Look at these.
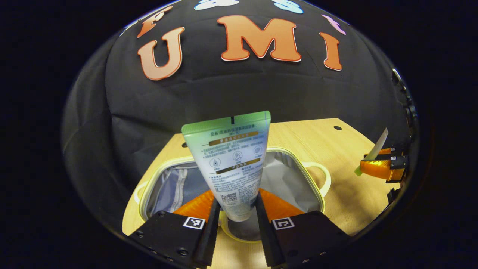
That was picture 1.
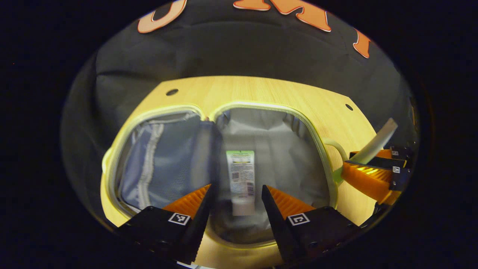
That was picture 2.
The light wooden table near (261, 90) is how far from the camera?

It's 41.6 cm away.

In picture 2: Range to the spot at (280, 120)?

Close to 26.8 cm.

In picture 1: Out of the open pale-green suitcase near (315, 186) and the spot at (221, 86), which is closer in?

The open pale-green suitcase near (315, 186) is closer.

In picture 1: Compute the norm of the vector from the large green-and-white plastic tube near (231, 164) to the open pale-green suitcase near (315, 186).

Somewhere around 24.5 cm.

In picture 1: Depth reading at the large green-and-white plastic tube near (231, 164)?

Approximately 7.1 cm.

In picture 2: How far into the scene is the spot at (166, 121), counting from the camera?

25.9 cm or so.

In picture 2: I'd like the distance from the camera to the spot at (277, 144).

Approximately 25.3 cm.

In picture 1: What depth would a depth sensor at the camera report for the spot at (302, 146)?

Roughly 44.4 cm from the viewpoint.

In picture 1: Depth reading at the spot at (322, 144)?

Roughly 43.3 cm from the viewpoint.

